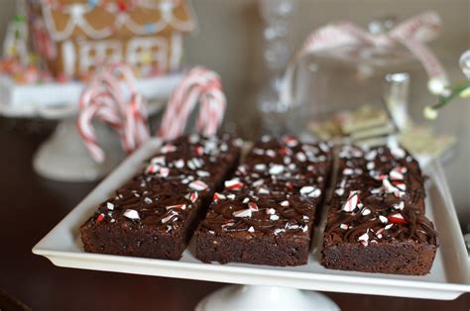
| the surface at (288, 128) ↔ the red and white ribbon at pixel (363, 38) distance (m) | 0.19 |
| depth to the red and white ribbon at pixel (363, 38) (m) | 1.42 |
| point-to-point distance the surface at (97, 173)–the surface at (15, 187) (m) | 0.11 |
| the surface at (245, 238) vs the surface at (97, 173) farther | surface at (97, 173) |
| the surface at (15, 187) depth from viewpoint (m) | 1.40 |
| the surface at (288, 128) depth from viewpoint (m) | 1.53 |
